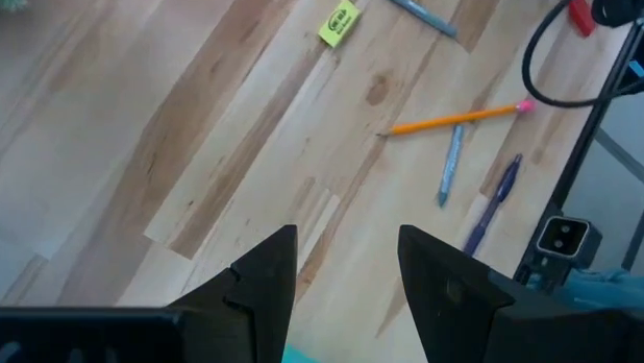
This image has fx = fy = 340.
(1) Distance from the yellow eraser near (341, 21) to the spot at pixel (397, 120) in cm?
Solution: 10.7
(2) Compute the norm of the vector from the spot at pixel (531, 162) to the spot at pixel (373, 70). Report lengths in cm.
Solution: 21.8
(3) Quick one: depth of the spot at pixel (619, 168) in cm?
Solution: 151.7
